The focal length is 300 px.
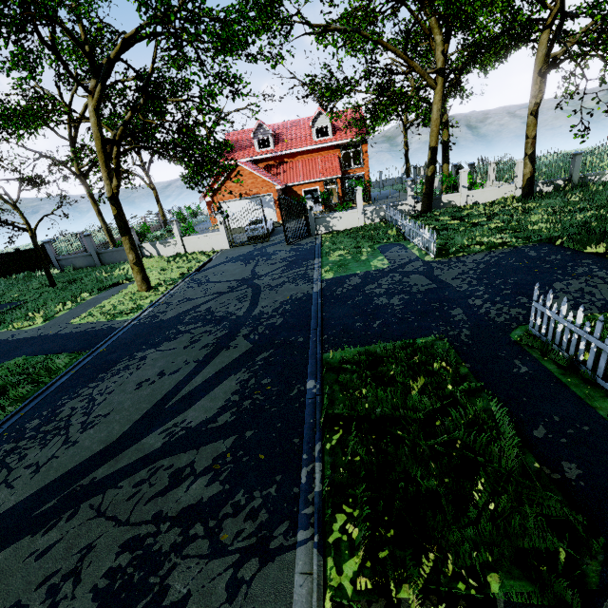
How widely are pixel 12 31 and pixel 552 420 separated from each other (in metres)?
17.0

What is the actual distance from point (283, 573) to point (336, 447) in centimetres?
172

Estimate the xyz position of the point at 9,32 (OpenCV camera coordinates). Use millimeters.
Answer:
(-8513, -7828, 8773)

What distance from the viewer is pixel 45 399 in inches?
290

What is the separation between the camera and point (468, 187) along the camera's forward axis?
20391mm

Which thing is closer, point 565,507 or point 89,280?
point 565,507

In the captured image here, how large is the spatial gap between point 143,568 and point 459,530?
3.67m

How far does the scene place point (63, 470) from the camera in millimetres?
5176

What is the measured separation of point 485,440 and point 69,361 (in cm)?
1063

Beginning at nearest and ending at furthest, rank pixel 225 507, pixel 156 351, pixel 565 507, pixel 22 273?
pixel 565 507, pixel 225 507, pixel 156 351, pixel 22 273

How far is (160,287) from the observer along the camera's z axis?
48.0 feet

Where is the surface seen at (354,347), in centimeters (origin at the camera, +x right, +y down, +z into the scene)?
(120, 102, 715)

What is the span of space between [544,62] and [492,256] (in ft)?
35.7

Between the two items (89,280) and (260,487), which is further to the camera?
(89,280)

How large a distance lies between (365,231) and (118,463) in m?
16.6

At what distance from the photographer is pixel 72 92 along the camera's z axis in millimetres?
21703

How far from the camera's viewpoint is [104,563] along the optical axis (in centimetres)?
371

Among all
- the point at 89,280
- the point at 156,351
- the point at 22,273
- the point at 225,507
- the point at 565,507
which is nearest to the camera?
the point at 565,507

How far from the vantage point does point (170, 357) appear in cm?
822

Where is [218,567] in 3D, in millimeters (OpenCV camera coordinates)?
(-972, 3015, 3477)

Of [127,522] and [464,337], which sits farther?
[464,337]

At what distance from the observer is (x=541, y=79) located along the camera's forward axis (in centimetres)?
1473

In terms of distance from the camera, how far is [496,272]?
9445 mm
